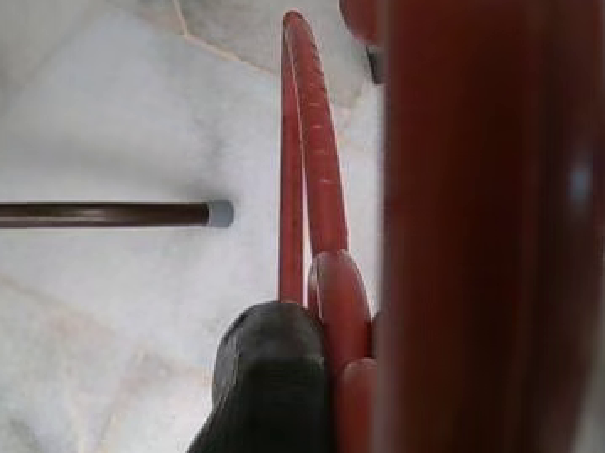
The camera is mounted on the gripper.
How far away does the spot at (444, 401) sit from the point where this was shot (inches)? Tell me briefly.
The spot at (444, 401) sits 2.7 inches from the camera.
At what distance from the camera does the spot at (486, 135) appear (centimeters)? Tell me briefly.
In camera coordinates, the spot at (486, 135) has a depth of 6.9 centimeters.
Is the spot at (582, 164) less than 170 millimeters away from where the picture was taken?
Yes
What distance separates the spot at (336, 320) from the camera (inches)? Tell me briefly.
From the viewpoint of this photo, the spot at (336, 320) is 3.6 inches away.
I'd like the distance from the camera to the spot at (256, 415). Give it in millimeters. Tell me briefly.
The depth of the spot at (256, 415) is 68 millimeters.
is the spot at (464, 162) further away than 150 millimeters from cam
No
